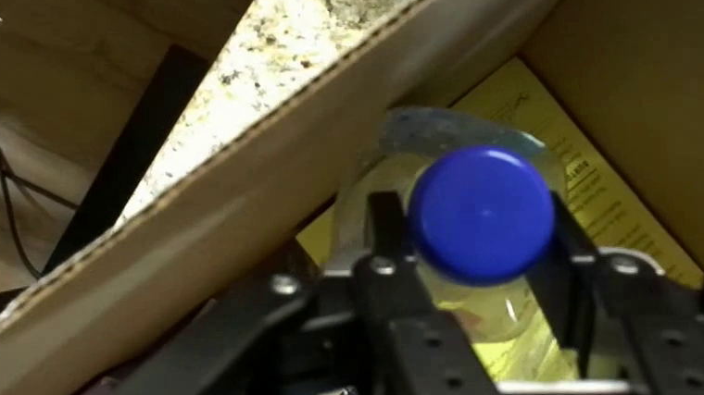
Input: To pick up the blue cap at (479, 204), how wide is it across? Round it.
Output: Approx. 3cm
